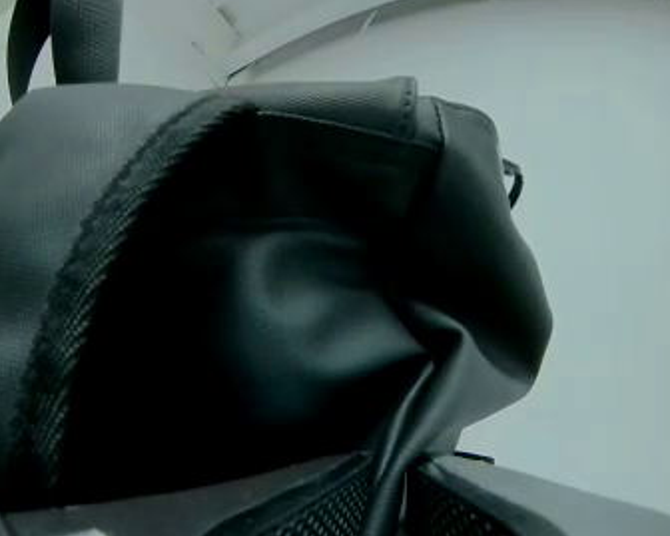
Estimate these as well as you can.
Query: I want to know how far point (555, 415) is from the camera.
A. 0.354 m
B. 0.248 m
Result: A
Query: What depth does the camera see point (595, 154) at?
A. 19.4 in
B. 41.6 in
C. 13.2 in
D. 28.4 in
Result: A
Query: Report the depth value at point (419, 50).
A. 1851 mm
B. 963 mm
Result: B
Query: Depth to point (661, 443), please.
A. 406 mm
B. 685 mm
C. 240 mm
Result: C
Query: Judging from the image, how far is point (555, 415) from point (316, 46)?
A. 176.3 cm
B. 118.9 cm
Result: A
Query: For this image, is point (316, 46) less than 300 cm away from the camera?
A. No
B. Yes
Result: B
